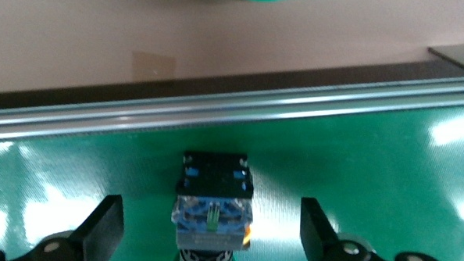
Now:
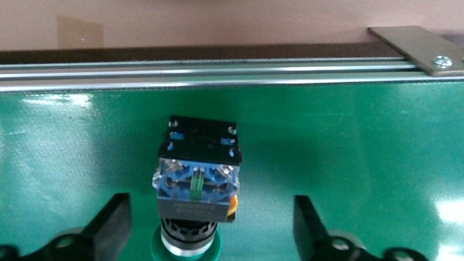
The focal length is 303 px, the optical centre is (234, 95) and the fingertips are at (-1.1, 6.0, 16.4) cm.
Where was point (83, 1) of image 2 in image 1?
[156, 38]
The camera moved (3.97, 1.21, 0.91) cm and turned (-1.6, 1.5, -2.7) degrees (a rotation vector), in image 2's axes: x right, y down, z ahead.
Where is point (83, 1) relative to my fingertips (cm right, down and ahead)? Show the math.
In image 1: (156, 38)
Lens distortion: small
With the camera's turn undone = (156, 38) rotated by (1.6, -1.5, 2.7) degrees = (150, 25)
Parallax in x = 150 − 83 = 67 px
Pixels from centre = 150 − 234 = -84 px
Depth = (focal length × move right − pixels from centre × move ahead) / parallax = (303 × 3.97 − (-84) × 0.91) / 67 = (1202.91 − (-76.44)) / 67 = 1279.35 / 67 = 19.1 cm
Right of the camera ≈ -9.7 cm
Down from the camera ≈ -5.9 cm
Offset = (right, down, depth) − fingertips = (-9.7, -5.9, 19.1) − (-1.1, 6.0, 16.4) = (-8.6, -11.9, 2.7) cm
Between the fingers? no
